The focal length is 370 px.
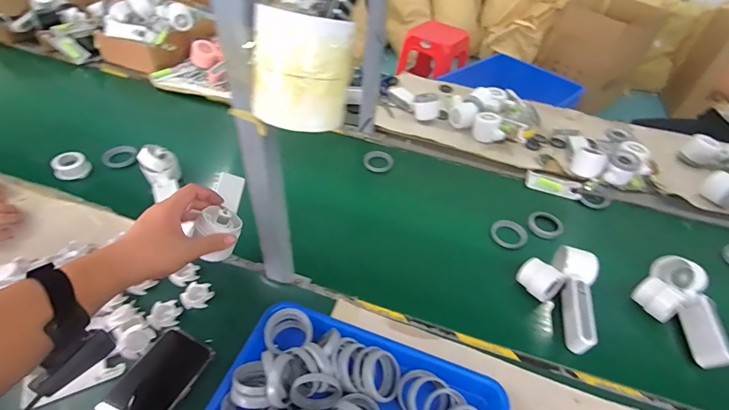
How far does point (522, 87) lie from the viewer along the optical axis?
234.8 cm

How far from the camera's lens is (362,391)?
451mm

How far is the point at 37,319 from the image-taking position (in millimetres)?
339

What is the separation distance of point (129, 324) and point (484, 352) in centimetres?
50.0

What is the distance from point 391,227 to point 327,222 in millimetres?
138

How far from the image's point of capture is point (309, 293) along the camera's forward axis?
0.58 meters

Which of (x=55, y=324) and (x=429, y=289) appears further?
(x=429, y=289)

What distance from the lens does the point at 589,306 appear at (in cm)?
56.8

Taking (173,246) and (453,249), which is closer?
(173,246)

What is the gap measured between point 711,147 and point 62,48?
1.81 m

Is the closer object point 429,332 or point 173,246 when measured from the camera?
point 173,246

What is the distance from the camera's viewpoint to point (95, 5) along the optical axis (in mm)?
1207

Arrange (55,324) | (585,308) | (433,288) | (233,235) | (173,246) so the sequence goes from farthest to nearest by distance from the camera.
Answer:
(433,288) → (585,308) → (233,235) → (173,246) → (55,324)

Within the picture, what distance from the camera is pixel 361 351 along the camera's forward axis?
0.48m

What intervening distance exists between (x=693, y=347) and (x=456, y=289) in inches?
14.26

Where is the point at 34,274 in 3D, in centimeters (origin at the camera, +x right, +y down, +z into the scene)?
(-31.5, 6.6, 35.8)

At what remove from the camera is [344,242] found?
79.5cm

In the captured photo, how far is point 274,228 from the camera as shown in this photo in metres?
0.49

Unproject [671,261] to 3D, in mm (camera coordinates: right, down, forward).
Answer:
(534, 97, 650)

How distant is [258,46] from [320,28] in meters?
0.06

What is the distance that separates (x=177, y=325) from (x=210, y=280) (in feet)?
0.25

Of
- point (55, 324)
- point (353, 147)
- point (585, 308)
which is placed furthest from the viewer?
point (353, 147)

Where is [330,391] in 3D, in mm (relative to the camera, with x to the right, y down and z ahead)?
(-43, 234, 470)
